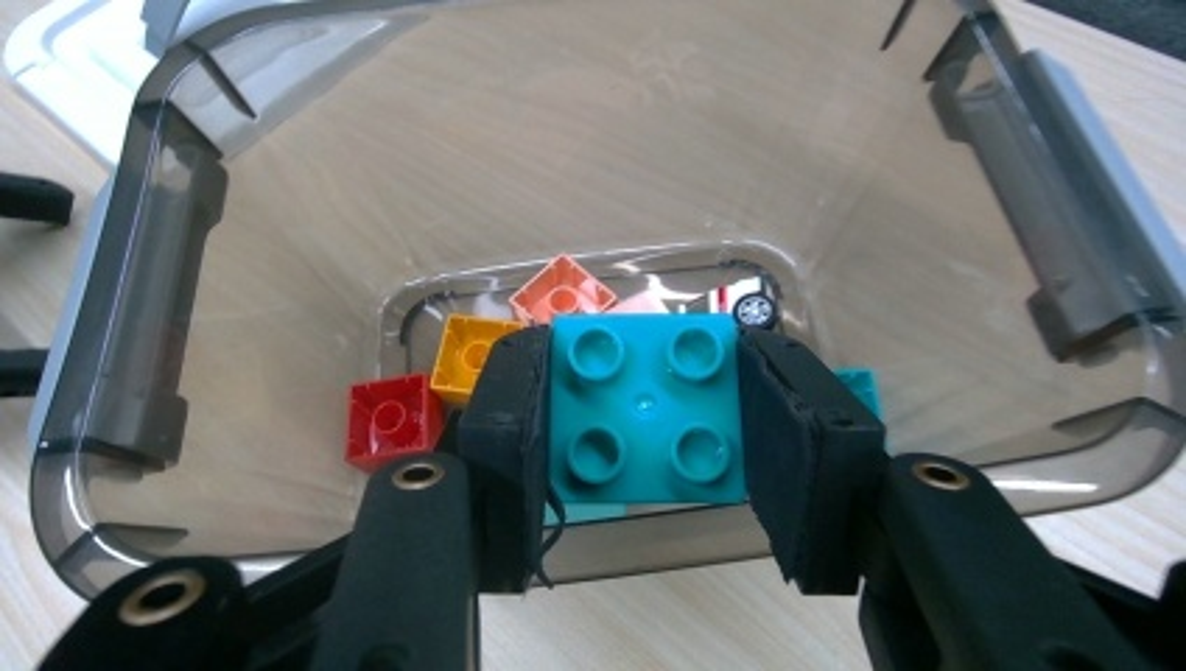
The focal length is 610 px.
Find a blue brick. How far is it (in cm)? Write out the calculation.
Pixel: (644, 431)
Endpoints: (648, 317), (648, 501)
Span in pixels = 501 - 317 = 184 px
Physical span ≈ 3.0 cm
Depth = focal length × physical span / span in pixels = 610 × 3.0 / 184 = 9.9 cm
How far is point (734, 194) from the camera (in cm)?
29.1
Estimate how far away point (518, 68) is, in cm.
22.6
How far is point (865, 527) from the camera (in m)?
0.071
